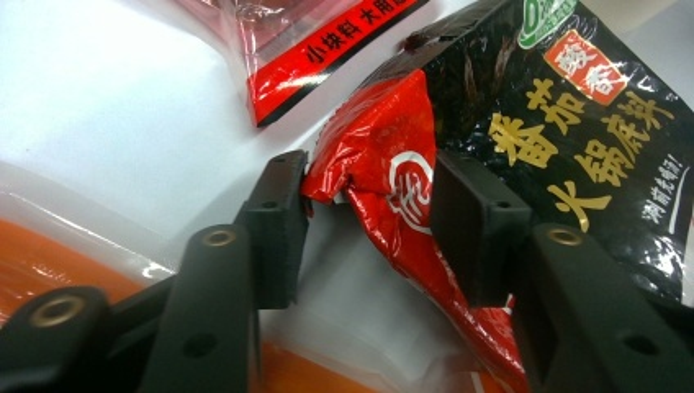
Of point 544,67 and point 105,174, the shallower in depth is point 105,174.
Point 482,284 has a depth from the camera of 0.073 metres.
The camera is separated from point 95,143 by 0.101 metres.
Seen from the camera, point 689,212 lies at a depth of 0.116 metres.
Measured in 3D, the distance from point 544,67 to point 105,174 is 0.155 metres.
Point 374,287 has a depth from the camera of 0.109 metres.
